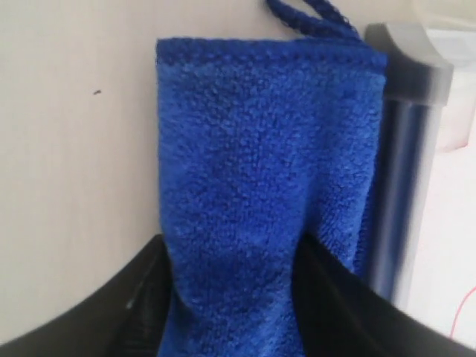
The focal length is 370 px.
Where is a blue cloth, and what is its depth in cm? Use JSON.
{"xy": [268, 123], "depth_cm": 9.4}
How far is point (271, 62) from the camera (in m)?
0.090
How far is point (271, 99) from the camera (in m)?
0.092
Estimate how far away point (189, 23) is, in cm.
11.3
